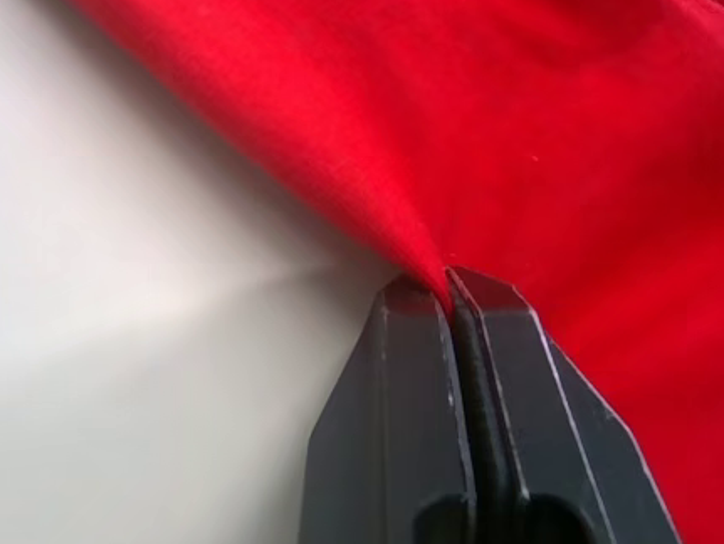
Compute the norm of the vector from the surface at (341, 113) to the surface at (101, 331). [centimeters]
4.6 centimeters

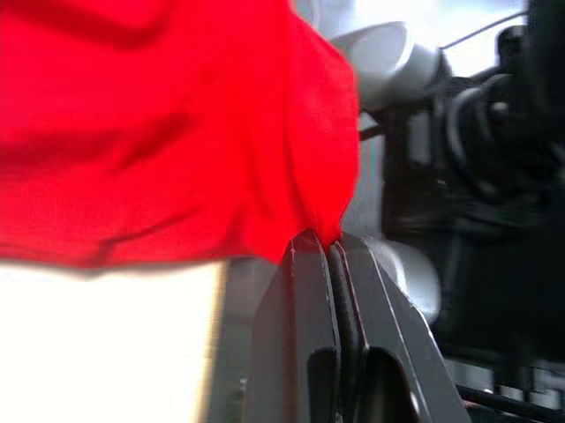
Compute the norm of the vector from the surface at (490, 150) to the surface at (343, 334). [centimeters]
23.1 centimeters

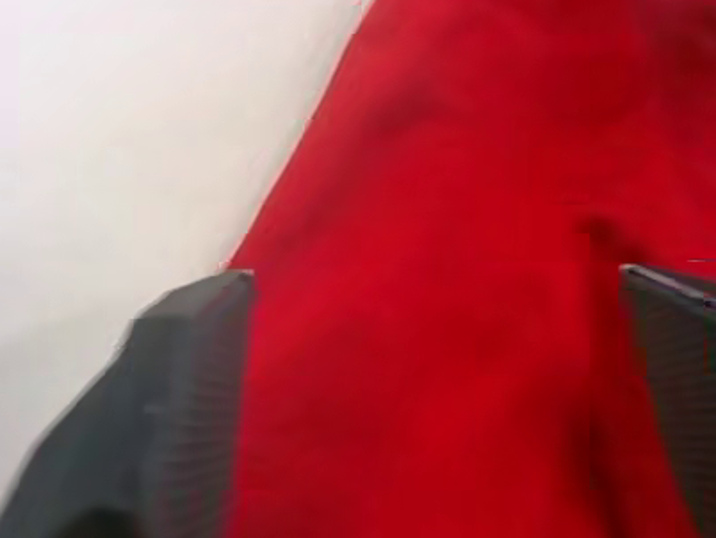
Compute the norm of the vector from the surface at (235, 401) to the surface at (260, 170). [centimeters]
11.7 centimeters

